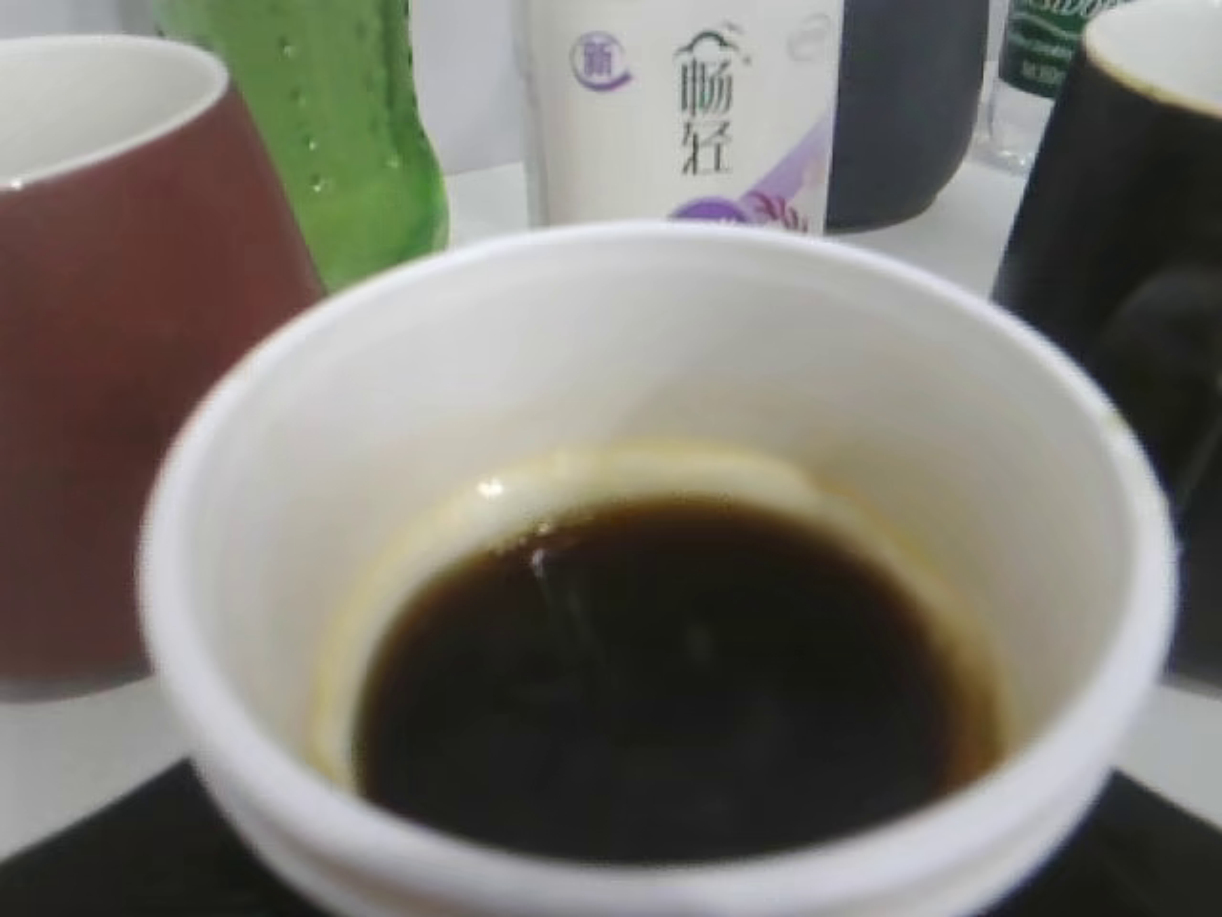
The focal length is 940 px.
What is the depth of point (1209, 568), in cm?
13.5
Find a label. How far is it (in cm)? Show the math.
Position in the image: (684, 109)
Opposite edges: (531, 116), (833, 116)
Size in the image = 833 − 531 = 302 px
True size ≈ 5.4 cm
Distance from the camera = focal length × true size ÷ size in the image = 940 × 5.4 ÷ 302 = 16.8 cm
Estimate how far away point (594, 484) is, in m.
0.11
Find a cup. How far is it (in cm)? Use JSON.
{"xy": [155, 256], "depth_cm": 12.6}
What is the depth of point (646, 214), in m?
0.17
